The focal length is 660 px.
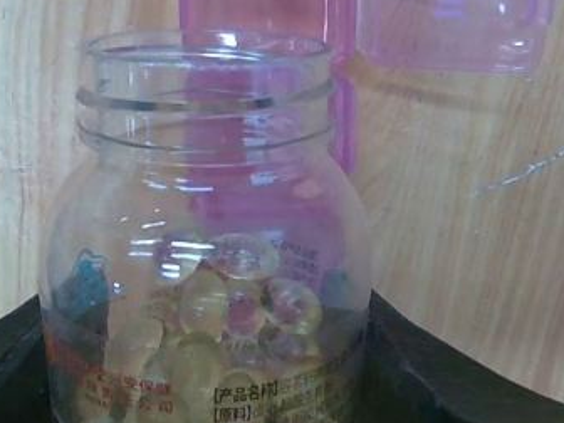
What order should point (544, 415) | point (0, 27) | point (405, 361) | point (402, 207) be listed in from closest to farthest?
1. point (544, 415)
2. point (405, 361)
3. point (0, 27)
4. point (402, 207)

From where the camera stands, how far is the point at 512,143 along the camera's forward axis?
179 millimetres

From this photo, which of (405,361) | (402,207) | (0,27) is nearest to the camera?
(405,361)

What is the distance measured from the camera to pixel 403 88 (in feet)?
0.57

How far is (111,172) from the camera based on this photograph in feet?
0.27

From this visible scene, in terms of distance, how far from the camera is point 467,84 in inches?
6.83

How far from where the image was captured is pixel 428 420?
0.227 ft

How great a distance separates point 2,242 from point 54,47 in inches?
2.21

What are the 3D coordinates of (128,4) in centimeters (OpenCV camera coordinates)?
(-3.9, -5.2, 16.2)

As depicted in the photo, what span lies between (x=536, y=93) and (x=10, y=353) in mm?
144

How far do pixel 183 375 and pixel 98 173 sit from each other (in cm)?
2.8

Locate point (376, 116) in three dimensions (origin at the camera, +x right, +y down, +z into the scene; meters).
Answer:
(0.025, -0.025, 0.174)

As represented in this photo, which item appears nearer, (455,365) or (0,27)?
(455,365)

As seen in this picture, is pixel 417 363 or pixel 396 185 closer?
pixel 417 363

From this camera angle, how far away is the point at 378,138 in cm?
17.6

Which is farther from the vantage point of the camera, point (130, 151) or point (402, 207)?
point (402, 207)

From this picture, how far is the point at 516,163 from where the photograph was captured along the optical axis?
0.593ft

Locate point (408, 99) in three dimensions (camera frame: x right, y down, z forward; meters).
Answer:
(0.033, -0.029, 0.174)

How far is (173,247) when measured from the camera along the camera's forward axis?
3.19 inches

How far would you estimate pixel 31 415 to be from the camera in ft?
0.32

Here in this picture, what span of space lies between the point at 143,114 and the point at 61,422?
48mm

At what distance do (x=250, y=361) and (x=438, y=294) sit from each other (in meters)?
0.12
